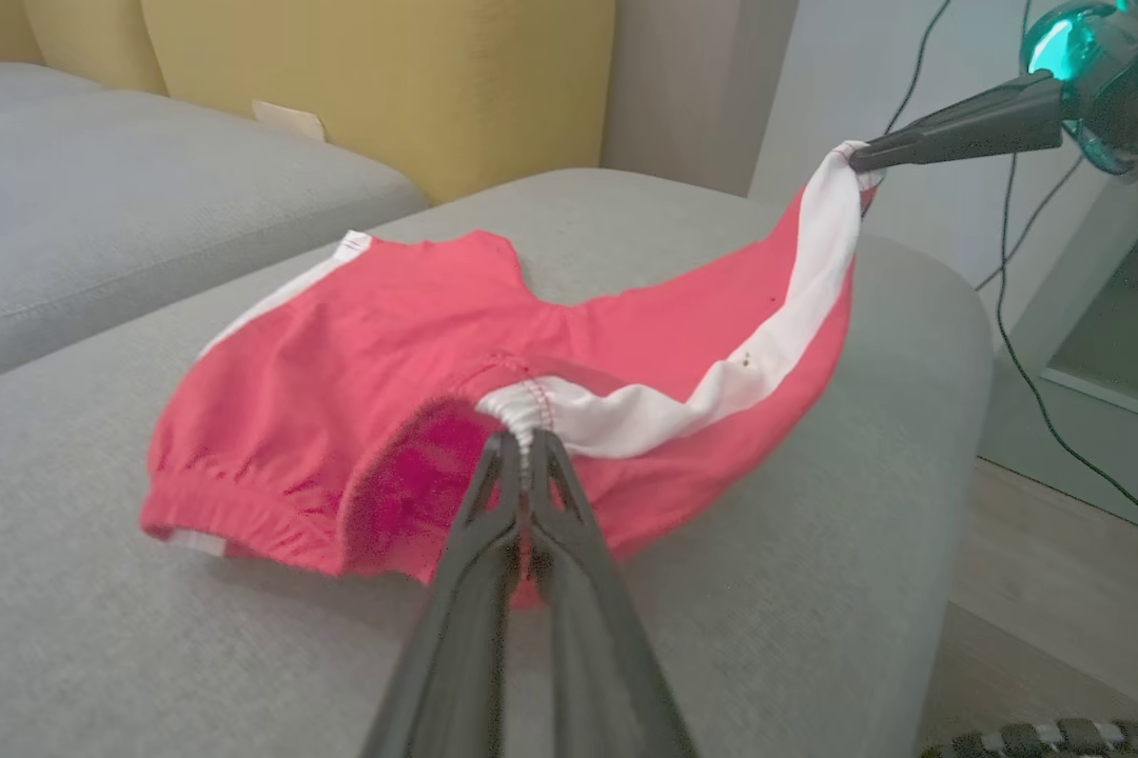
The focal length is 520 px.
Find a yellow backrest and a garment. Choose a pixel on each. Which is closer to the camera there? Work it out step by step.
Yellow backrest: pixel (449, 85), depth: about 66.4 cm
Garment: pixel (340, 403), depth: about 23.7 cm
Comparison: 23.7 < 66.4
Answer: garment
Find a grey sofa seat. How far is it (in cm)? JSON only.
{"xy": [60, 638], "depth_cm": 17.1}
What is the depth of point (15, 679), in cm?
16.0
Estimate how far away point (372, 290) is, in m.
0.334
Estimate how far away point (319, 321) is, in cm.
28.3
